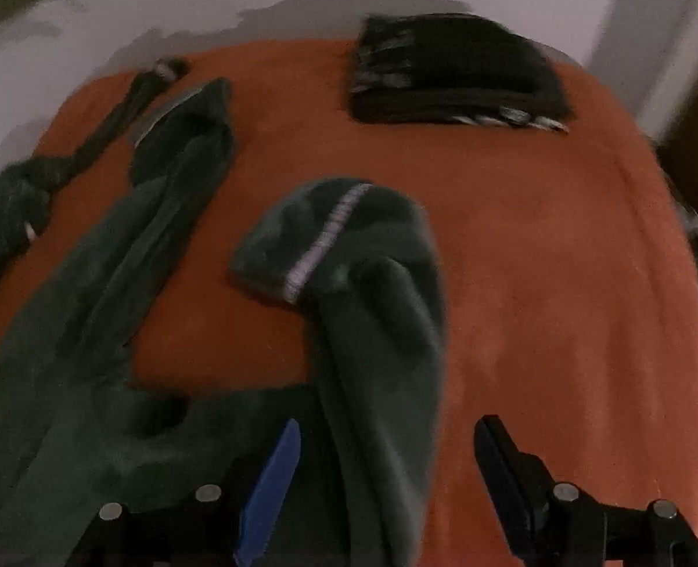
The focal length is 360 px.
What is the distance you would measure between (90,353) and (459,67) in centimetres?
58.9

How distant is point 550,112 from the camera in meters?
0.429

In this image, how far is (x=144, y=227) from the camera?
15.43 inches

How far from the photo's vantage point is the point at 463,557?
21.7 centimetres

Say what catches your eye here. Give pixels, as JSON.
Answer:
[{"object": "pale striped cuff", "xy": [324, 238]}]

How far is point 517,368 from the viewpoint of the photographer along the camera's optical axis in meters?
0.296

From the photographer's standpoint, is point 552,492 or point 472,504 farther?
point 472,504

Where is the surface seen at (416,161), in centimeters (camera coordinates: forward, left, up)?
(43.5, -8.2, 15.8)

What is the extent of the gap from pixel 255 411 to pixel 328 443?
0.231 feet

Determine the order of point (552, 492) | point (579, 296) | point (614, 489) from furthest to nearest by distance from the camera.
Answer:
1. point (579, 296)
2. point (614, 489)
3. point (552, 492)

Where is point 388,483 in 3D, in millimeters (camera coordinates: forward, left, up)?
(231, -26, -145)

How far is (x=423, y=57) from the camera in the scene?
0.445 metres

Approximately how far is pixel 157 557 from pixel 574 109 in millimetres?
744

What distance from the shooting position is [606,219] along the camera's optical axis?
37.6cm

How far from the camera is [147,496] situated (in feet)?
0.815

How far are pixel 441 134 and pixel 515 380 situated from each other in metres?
0.344

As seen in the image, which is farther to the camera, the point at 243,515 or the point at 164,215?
the point at 164,215

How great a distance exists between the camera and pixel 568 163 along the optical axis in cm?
43.1
